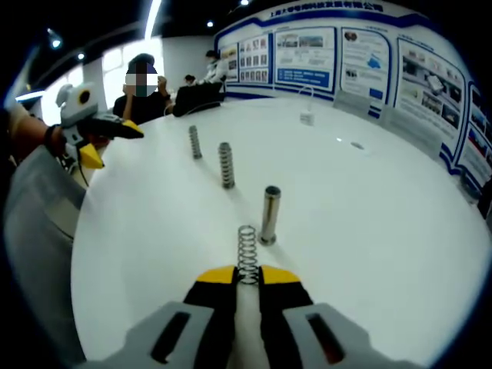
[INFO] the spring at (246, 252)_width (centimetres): 1.7
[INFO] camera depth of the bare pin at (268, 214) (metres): 0.116
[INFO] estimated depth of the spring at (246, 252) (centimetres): 13.1
